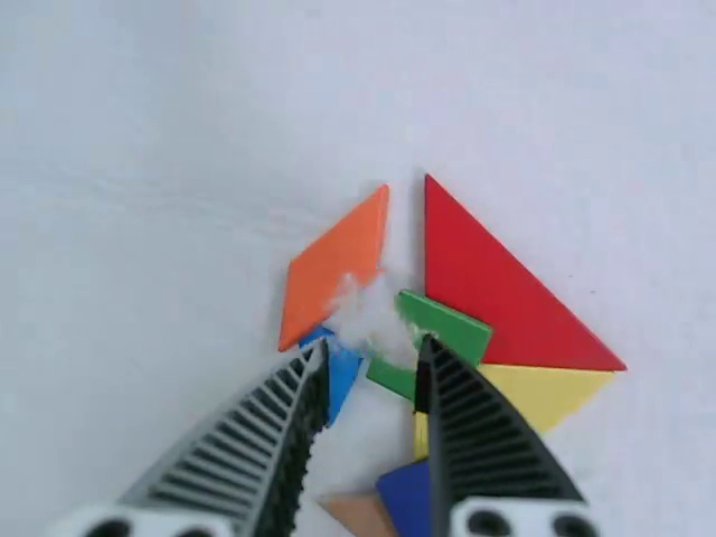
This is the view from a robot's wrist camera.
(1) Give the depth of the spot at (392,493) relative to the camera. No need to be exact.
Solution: 19 cm
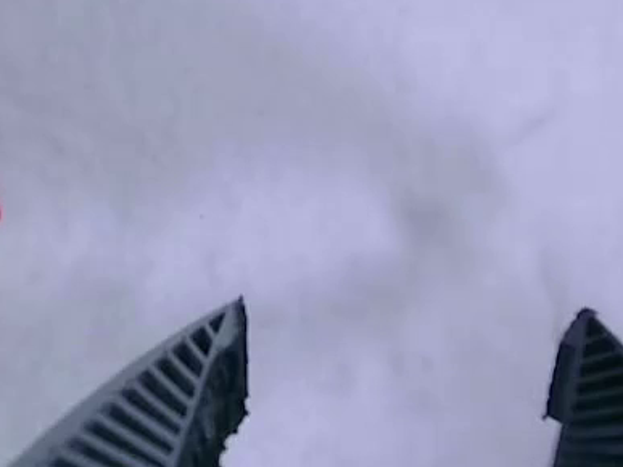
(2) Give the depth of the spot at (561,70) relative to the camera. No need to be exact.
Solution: 14 cm
